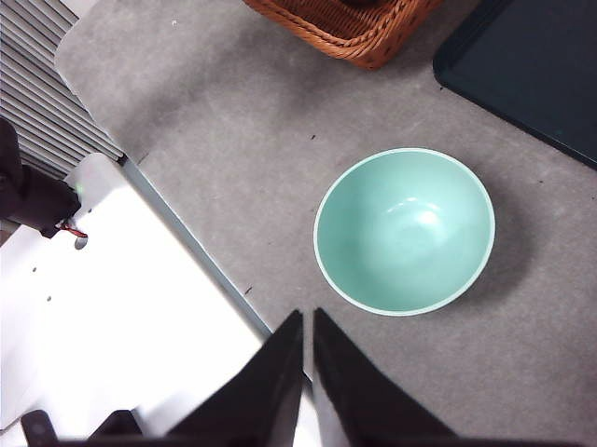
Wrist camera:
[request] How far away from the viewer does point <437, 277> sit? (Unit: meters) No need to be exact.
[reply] About 0.31 m
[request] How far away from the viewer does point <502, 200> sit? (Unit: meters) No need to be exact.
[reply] About 0.32 m
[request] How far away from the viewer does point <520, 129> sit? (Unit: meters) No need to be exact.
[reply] About 0.33 m
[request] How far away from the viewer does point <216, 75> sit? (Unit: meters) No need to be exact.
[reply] About 0.49 m
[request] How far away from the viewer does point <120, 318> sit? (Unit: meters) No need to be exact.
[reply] About 0.41 m
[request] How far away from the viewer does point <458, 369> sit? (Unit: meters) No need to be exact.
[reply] About 0.29 m
